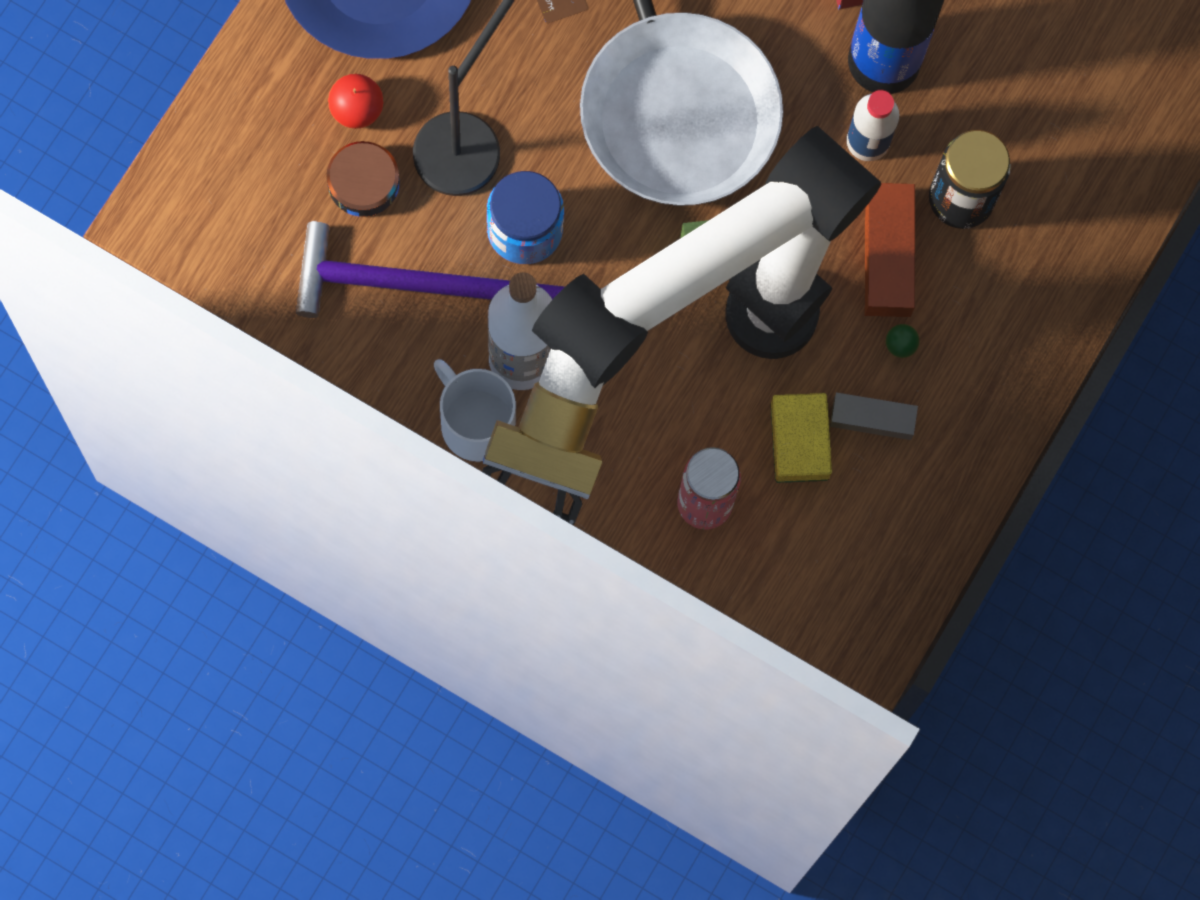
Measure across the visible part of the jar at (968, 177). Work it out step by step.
Physical span ≈ 7.9 cm
Endpoints: (939, 164), (1000, 193)
Apparent span = √((1000 − 939)² + (193 − 164)²) = 68 px
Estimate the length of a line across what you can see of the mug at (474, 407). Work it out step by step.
Physical span ≈ 8.6 cm
Endpoints: (440, 412), (514, 403)
Apparent span = √((514 − 440)² + (412 − 403)²) = 75 px
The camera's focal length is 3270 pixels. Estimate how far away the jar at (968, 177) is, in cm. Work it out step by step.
Distance from the camera = focal length × physical span ÷ apparent span = 3270 × 7.9 ÷ 68 = 379.9 cm
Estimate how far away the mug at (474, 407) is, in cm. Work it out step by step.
Distance from the camera = focal length × physical span ÷ apparent span = 3270 × 8.6 ÷ 75 = 375.0 cm
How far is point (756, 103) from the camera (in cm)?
390.8
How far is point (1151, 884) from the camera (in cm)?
451.4
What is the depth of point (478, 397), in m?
3.815
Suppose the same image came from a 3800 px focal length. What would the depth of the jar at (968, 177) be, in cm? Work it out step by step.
Distance from the camera = focal length × physical span ÷ apparent span = 3800 × 7.9 ÷ 68 = 441.5 cm
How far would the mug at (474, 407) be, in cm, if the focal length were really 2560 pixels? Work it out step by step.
Distance from the camera = focal length × physical span ÷ apparent span = 2560 × 8.6 ÷ 75 = 293.5 cm
